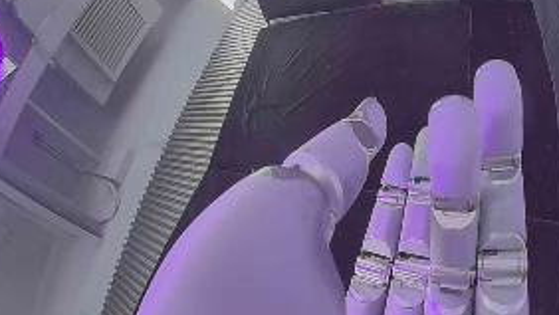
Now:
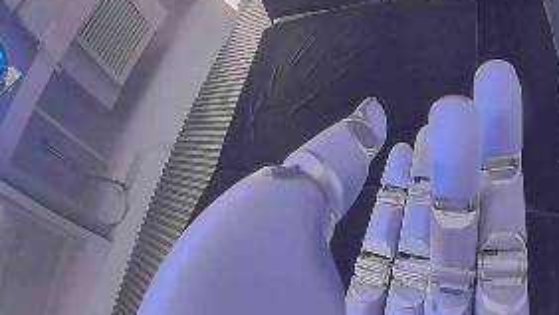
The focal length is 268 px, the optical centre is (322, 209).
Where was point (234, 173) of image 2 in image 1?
[229, 172]
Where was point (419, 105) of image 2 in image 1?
[416, 108]
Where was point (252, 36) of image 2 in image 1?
[248, 36]
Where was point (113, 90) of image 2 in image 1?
[107, 85]
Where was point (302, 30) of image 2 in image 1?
[297, 32]
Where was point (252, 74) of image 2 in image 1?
[246, 74]
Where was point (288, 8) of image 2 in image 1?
[284, 10]
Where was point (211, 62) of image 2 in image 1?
[205, 61]
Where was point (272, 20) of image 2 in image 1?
[268, 21]
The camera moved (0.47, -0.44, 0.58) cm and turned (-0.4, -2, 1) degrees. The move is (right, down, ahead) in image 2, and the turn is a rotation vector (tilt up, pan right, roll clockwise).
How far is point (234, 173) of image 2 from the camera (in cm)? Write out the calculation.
Match in image 1: (229, 172)
Lens distortion: too large to triangulate
Estimated depth: about 103.0 cm
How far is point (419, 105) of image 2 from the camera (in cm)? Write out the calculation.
Match in image 1: (416, 108)
Lens distortion: too large to triangulate
Estimated depth: about 81.7 cm
